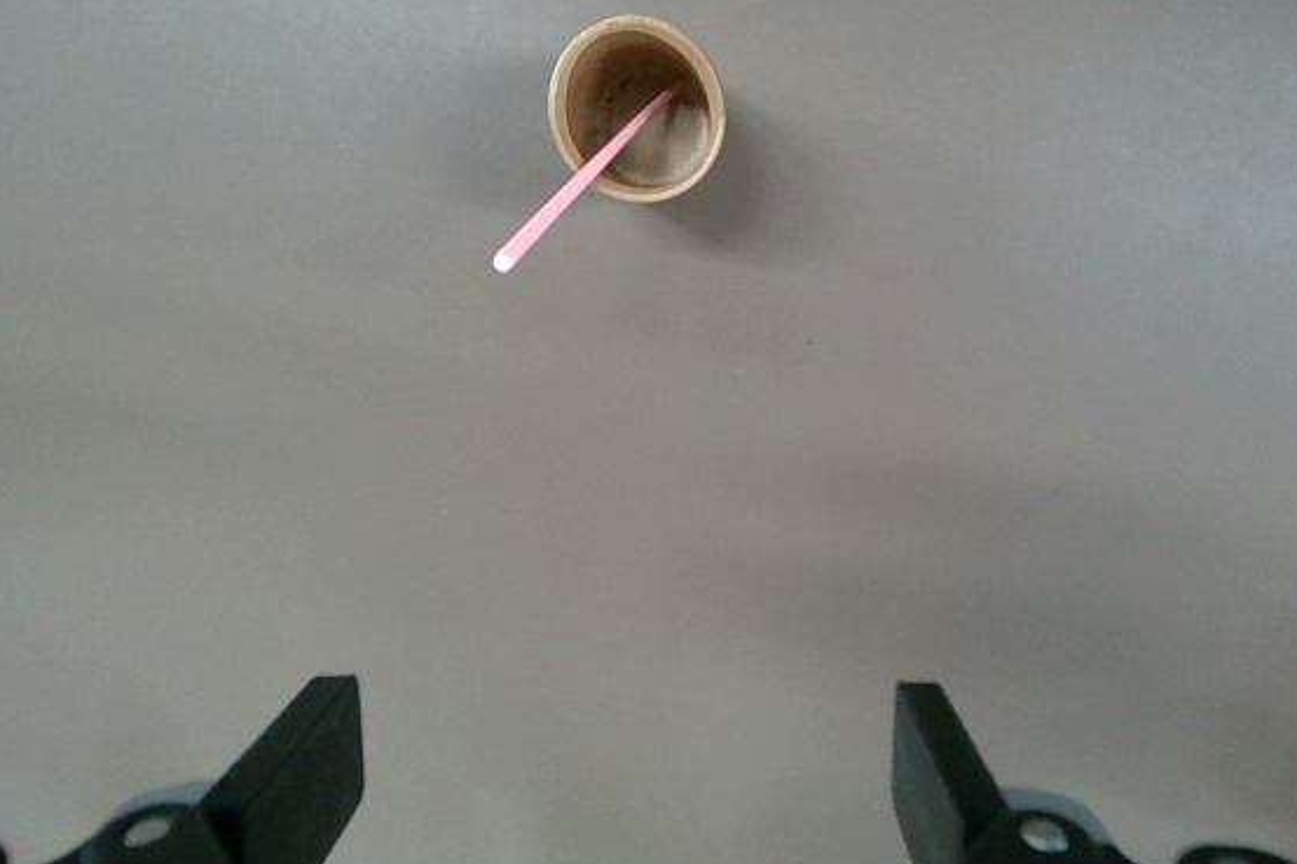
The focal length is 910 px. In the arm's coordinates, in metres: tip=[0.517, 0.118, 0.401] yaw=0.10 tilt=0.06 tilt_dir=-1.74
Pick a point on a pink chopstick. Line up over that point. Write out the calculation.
Pink chopstick: at (532, 230)
Where the gripper would land: (683, 356)
Offset right in the image ≈ -0.056 m
Offset up in the image ≈ 0.081 m
Image right, in the arm's axes = (cos(yaw), sin(yaw)) = (cos(0.10), sin(0.10)) = (0.995, 0.100)
Image up, in the arm's axes = (-sin(yaw), cos(yaw)) = (-0.100, 0.995)
Move = offset right · image right + offset up · image up = -0.056 · (0.995, 0.100) + 0.081 · (-0.100, 0.995) = (-0.064, 0.075) m
Target = tip + move = (0.517, 0.118) + (-0.064, 0.075) = (0.453, 0.193) m
Length of the move = √((-0.064)² + 0.075²) = 0.099 m
Lined up already (within 0.02 m)? 0.099 ≥ 0.02, so no
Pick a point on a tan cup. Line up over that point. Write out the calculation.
Tan cup: at (626, 59)
Where the gripper would land: (683, 356)
Offset right in the image ≈ -0.027 m
Offset up in the image ≈ 0.168 m
Image right, in the arm's axes = (cos(yaw), sin(yaw)) = (cos(0.10), sin(0.10)) = (0.995, 0.100)
Image up, in the arm's axes = (-sin(yaw), cos(yaw)) = (-0.100, 0.995)
Move = offset right · image right + offset up · image up = -0.027 · (0.995, 0.100) + 0.168 · (-0.100, 0.995) = (-0.044, 0.164) m
Target = tip + move = (0.517, 0.118) + (-0.044, 0.164) = (0.473, 0.282) m
Length of the move = √((-0.044)² + 0.164²) = 0.170 m
Lined up already (within 0.02 m)? 0.170 ≥ 0.02, so no
